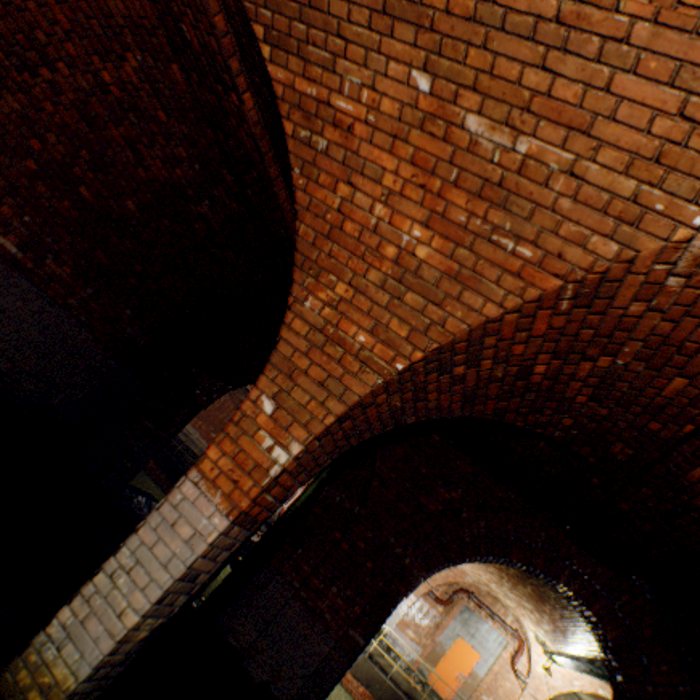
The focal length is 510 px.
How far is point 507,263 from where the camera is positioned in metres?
2.83

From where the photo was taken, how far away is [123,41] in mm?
4906

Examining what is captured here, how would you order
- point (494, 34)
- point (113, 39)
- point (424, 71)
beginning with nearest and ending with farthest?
point (494, 34), point (424, 71), point (113, 39)

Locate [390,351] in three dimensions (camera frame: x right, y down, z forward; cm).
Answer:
(25, 2, 325)

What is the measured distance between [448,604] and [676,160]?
21.2 meters

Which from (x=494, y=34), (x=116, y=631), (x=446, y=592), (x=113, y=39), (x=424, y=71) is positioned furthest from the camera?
(x=446, y=592)

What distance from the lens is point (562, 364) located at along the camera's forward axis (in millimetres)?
3459

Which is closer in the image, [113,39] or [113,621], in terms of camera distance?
[113,621]

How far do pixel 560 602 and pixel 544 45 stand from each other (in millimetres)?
12376

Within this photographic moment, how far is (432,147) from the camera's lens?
293cm

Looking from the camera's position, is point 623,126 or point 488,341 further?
point 488,341

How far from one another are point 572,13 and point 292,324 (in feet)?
7.44

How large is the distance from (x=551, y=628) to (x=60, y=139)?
53.8ft

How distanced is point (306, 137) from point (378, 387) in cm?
172

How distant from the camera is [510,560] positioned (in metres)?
7.30

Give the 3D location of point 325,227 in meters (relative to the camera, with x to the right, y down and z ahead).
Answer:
(-0.16, -0.81, 3.49)

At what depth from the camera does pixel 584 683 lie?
17307 mm

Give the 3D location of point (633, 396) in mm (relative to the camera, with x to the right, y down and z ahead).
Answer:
(1995, 338, 3632)

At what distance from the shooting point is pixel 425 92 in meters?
2.83

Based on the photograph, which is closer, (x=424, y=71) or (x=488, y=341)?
(x=424, y=71)

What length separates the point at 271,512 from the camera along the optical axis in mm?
3581

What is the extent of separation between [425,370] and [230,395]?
946 inches

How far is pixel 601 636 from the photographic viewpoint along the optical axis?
6859 mm
